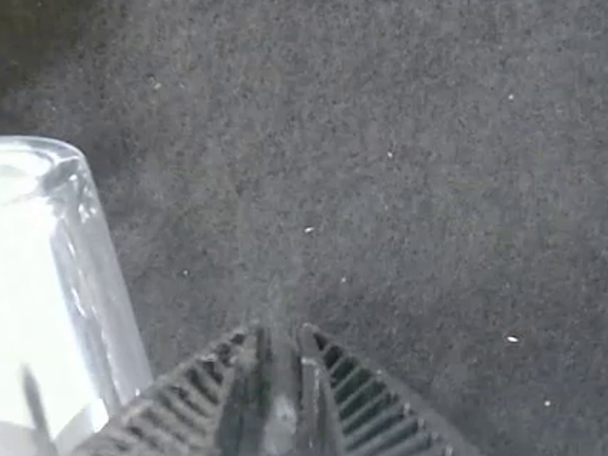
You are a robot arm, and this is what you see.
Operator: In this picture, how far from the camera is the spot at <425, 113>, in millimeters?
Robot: approx. 157 mm
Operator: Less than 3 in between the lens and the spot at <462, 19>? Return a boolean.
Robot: false
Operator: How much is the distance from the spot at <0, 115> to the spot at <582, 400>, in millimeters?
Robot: approx. 158 mm
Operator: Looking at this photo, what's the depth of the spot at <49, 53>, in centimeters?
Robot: approx. 16.8 cm
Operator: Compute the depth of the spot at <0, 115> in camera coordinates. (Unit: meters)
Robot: approx. 0.168 m
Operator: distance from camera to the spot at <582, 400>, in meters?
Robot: approx. 0.148 m
